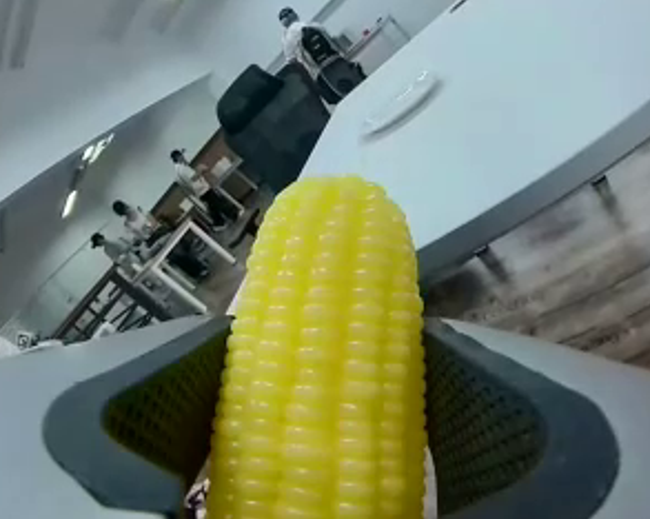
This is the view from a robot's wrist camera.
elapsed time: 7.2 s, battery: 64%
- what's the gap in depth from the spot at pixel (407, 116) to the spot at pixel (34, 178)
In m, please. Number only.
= 2.34
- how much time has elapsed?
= 7.2 s
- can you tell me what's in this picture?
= a yellow corn cob is held between two dark grey gripper fingers near a white table with a plate on it, in a tilted view of a room with a few people in the background.
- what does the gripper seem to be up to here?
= picking up or moving a corn cob
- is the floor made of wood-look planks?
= yes, it looks that way
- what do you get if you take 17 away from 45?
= 45 minus 17 is 28.
